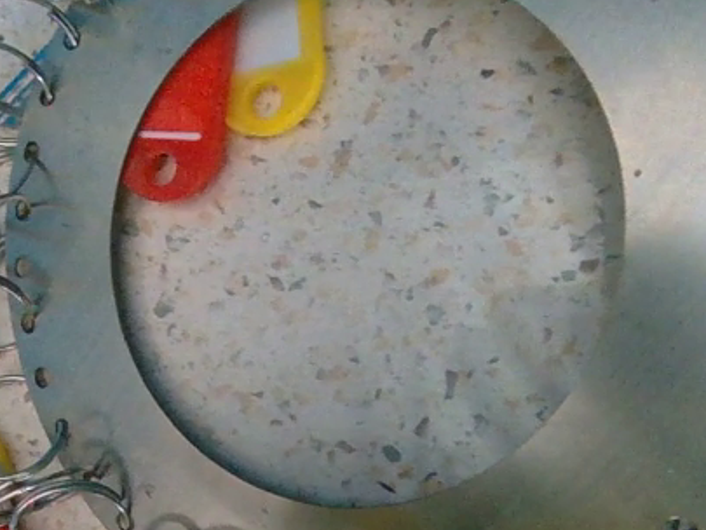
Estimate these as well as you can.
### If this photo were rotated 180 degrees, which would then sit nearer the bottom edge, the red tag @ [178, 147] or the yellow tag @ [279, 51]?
the yellow tag

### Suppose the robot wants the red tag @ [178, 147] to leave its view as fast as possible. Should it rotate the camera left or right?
right

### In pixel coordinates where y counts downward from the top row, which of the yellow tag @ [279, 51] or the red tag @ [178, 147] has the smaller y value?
the yellow tag

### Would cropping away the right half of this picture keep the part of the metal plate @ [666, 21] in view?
no

